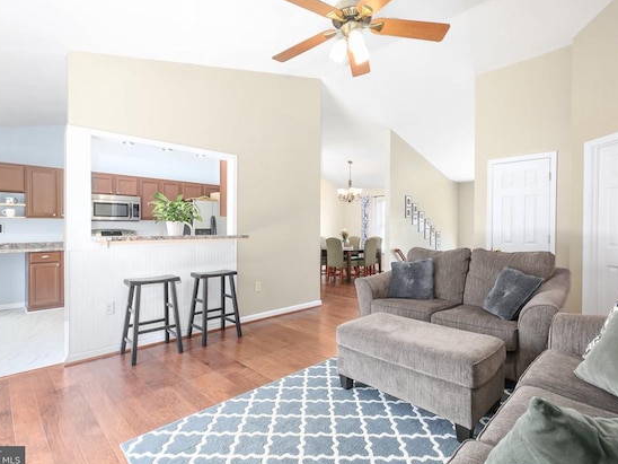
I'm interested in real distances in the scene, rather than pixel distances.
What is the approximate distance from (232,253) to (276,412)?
2.23 meters

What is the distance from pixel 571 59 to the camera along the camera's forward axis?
3651mm

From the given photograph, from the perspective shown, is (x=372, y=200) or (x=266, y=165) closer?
(x=266, y=165)

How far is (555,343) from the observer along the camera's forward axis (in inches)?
76.8

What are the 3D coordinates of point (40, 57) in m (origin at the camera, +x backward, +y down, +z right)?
(-2.87, -1.49, -2.29)

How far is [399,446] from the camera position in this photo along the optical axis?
1833 millimetres

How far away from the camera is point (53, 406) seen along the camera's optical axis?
224 centimetres

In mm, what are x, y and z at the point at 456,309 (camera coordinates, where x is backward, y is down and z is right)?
(-2874, 660, 1247)

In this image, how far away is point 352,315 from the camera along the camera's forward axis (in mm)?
4498

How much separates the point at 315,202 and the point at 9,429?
3867 millimetres

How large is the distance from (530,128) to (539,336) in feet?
9.35

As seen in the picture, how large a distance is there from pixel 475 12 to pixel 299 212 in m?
2.99

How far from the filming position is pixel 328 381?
2.60 meters

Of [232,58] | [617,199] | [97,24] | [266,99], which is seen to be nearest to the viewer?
[97,24]

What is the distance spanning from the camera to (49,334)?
3675 millimetres

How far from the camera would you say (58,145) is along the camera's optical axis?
509 cm

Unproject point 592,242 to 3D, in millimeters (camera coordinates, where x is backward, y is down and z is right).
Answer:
(-3345, 100, 2796)

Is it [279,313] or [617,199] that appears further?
[279,313]

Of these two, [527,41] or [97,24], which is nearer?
[97,24]

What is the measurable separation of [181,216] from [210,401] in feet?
6.06

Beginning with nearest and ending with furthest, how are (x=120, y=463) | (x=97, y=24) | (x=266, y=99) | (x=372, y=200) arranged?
(x=120, y=463) < (x=97, y=24) < (x=266, y=99) < (x=372, y=200)

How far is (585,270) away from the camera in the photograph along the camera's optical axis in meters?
3.43

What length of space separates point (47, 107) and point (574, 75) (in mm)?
5924
